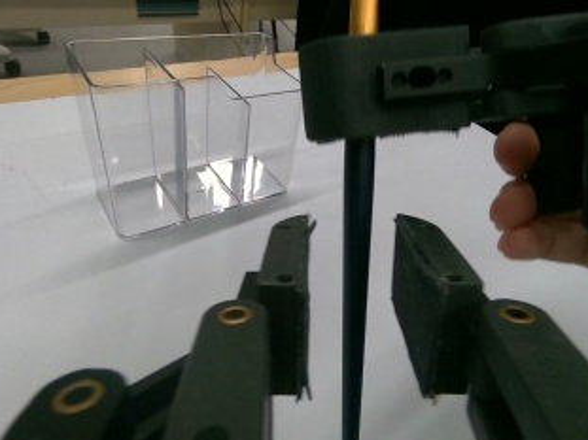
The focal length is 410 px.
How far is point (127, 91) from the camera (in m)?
0.198
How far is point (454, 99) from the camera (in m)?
0.097
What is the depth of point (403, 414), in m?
0.203
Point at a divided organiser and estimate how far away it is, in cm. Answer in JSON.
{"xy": [188, 101], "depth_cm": 22.0}
